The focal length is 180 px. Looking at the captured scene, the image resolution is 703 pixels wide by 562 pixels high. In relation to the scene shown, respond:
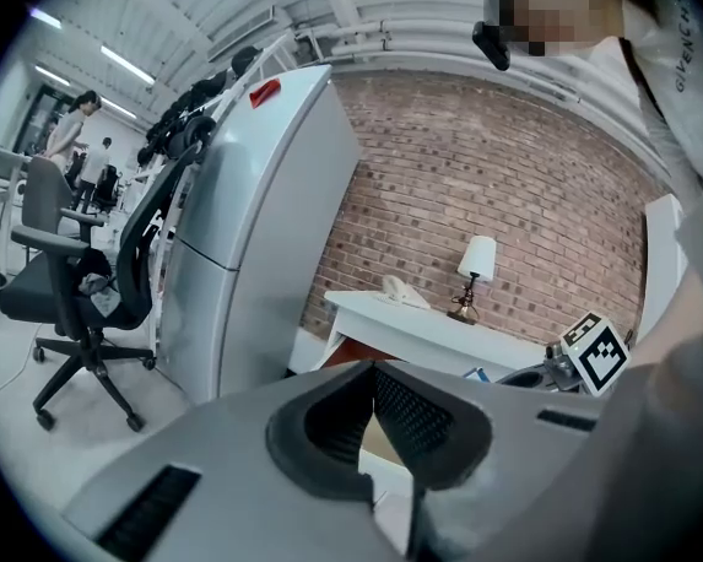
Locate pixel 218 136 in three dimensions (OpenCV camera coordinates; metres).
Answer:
(-0.621, -0.643, 0.614)

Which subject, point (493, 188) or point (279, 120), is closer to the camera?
point (279, 120)

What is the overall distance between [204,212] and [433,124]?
133.3 centimetres

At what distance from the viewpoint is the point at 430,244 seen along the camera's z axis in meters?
0.883

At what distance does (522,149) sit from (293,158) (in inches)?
50.70

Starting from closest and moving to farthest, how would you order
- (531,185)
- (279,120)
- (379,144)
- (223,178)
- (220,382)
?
(279,120), (223,178), (220,382), (531,185), (379,144)

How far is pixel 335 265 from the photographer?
105.1 centimetres

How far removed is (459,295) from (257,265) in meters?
0.898

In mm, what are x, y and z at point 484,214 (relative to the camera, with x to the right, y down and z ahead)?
(685, -346, 788)

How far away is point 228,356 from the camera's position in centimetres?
61.8

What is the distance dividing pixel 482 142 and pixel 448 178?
0.363m

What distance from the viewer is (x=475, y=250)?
26.61 inches

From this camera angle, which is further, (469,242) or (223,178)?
(469,242)

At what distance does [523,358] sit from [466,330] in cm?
19.2

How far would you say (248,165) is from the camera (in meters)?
0.511

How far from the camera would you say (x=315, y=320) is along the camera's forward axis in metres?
1.076

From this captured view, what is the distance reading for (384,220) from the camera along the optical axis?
0.967m

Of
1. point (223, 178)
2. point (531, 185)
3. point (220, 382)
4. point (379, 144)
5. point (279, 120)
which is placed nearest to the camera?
point (279, 120)

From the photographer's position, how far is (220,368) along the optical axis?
588 millimetres

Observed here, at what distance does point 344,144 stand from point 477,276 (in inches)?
34.84

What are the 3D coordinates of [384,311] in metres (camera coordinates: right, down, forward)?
(0.078, 0.072, 0.430)

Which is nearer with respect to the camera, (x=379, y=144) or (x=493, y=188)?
(x=493, y=188)

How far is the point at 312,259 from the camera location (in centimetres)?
93.9
